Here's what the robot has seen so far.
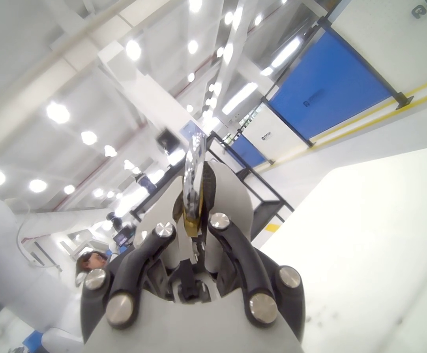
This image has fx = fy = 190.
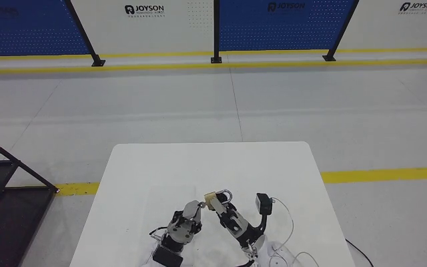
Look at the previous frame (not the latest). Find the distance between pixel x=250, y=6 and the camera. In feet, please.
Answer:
13.4
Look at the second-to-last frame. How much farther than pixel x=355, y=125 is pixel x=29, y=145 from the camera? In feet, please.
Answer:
2.9
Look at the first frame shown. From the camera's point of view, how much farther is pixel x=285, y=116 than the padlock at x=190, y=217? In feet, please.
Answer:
9.7
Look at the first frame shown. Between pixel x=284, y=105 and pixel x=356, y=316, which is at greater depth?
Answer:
pixel x=284, y=105
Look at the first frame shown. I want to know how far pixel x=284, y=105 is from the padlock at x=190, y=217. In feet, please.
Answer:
10.5
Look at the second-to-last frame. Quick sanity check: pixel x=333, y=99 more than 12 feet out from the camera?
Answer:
No
